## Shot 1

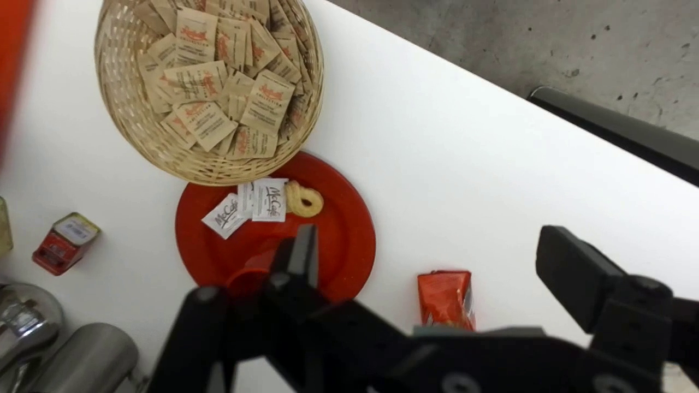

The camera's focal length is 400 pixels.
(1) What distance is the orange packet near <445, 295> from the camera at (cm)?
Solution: Its depth is about 48.1 centimetres.
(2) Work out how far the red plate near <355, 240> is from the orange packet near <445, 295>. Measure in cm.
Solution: Somewhere around 12.8 centimetres.
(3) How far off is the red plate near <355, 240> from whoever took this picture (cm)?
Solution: About 51.0 centimetres from the camera.
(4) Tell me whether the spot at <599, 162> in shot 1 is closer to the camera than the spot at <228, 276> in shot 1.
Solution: Yes
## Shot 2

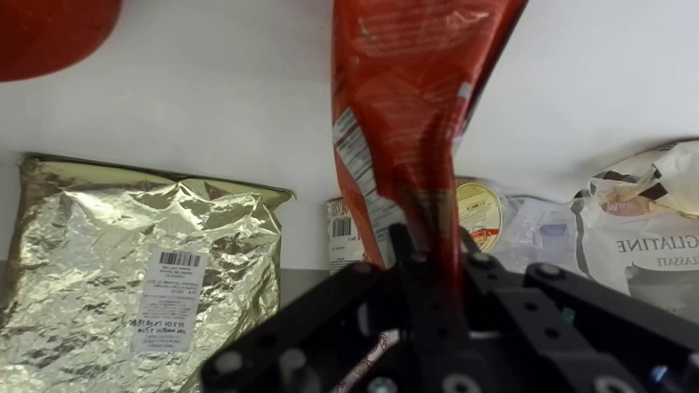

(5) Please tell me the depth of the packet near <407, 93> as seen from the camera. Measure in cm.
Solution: Depth: 13.9 centimetres.
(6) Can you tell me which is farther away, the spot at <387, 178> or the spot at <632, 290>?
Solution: The spot at <632, 290>, by depth.
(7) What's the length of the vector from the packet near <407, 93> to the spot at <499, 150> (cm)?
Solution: It comes to 22.5 centimetres.
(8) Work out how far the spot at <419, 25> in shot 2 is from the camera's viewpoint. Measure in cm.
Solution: Approximately 13.0 centimetres.
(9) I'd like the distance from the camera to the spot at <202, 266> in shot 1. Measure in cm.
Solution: I'd say 53.5 centimetres.
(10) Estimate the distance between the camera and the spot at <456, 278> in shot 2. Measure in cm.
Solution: 12.4 centimetres, roughly.
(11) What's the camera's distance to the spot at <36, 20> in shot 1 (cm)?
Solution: I'd say 44.7 centimetres.
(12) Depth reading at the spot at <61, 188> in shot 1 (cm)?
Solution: Looks like 52.3 centimetres.
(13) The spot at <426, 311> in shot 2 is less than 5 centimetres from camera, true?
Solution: No
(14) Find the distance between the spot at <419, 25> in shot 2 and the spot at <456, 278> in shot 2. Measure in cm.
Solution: Estimated: 8.2 centimetres.
